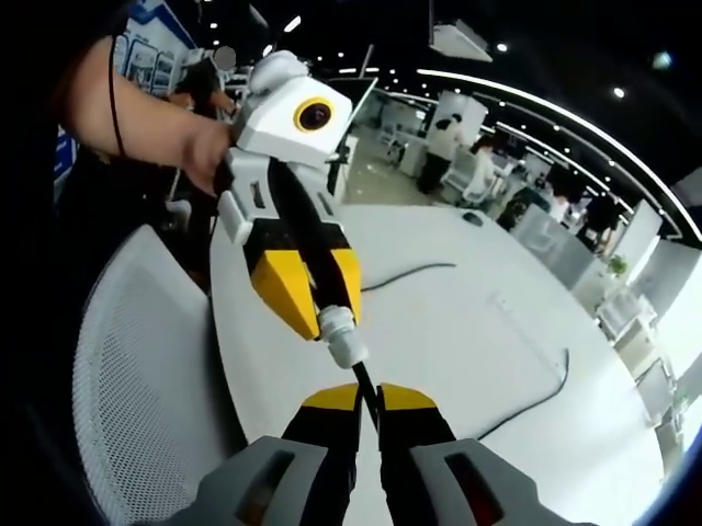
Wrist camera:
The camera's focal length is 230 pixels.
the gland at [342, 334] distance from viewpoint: 11.1 cm
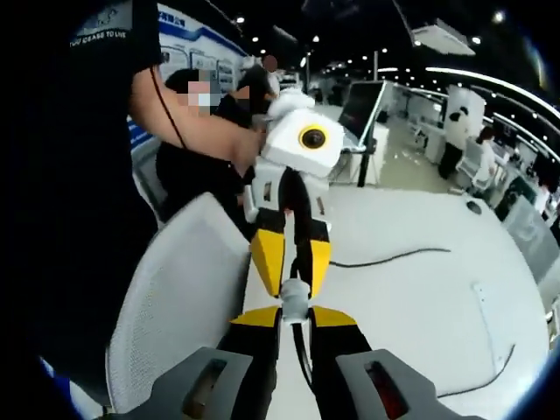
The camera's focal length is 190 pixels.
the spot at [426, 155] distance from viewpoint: 282.9 cm
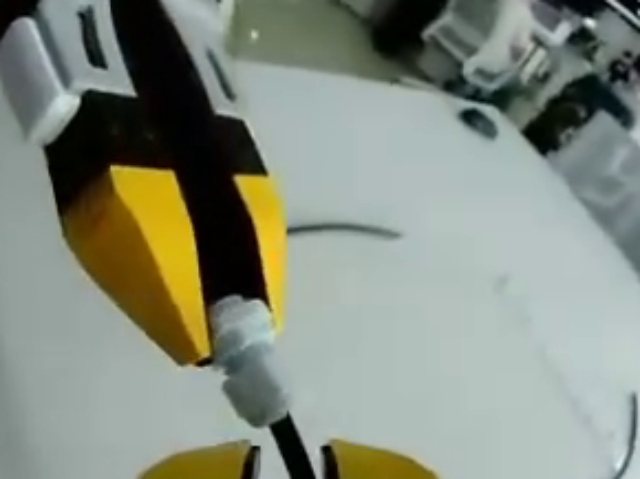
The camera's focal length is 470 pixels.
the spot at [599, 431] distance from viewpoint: 47.4 cm
